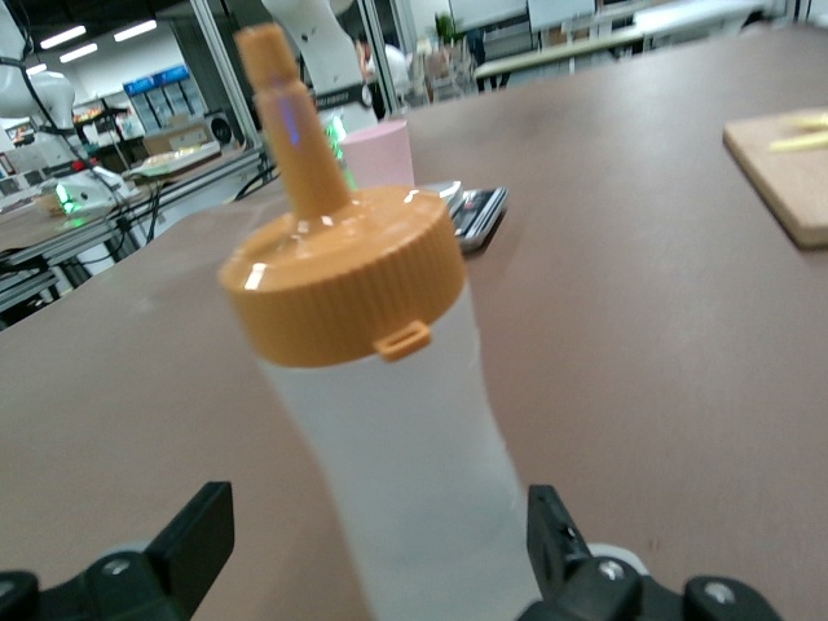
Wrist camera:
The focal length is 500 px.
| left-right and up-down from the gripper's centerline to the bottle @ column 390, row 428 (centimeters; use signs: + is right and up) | [+0, +4] |
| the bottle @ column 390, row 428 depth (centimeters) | 12 |
